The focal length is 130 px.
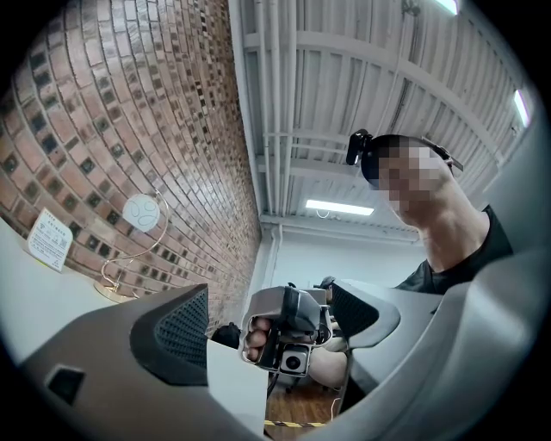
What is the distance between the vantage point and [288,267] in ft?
9.481

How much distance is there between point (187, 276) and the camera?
0.754m

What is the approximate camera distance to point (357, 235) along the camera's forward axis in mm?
3047

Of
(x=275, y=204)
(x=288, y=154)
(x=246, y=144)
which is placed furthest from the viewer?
(x=275, y=204)

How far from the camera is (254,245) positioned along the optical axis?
2736 mm

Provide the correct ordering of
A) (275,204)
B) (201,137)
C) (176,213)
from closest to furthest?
(176,213), (201,137), (275,204)

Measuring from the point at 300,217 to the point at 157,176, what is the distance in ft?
9.688

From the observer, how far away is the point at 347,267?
9.383 ft

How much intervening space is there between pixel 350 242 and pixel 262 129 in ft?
11.321

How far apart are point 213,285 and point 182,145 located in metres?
1.206

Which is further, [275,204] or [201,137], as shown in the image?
[275,204]

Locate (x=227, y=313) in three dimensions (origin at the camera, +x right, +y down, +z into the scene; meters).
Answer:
(-0.627, 1.375, 1.525)

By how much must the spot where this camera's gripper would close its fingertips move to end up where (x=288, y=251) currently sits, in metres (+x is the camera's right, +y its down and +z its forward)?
(0.406, 0.815, 3.012)

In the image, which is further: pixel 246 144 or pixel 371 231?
pixel 371 231

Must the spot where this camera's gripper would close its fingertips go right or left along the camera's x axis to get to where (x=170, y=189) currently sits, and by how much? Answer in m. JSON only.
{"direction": "left", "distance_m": 0.538}

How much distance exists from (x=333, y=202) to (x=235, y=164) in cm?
165.3

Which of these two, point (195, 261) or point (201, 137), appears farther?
point (195, 261)

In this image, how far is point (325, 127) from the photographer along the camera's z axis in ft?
5.253

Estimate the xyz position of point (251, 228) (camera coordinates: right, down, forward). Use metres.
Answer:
(-0.369, 0.229, 2.321)

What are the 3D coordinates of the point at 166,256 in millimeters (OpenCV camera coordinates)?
(-578, 221, 577)

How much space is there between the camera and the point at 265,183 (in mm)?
2644

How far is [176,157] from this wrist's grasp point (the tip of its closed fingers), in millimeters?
775

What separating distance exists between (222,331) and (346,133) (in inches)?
122.45

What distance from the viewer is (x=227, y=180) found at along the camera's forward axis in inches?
46.63

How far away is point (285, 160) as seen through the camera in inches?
67.93

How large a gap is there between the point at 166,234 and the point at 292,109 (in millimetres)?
1609

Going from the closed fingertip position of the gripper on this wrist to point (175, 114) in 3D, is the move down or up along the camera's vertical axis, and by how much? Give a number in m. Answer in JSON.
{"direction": "up", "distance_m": 0.571}
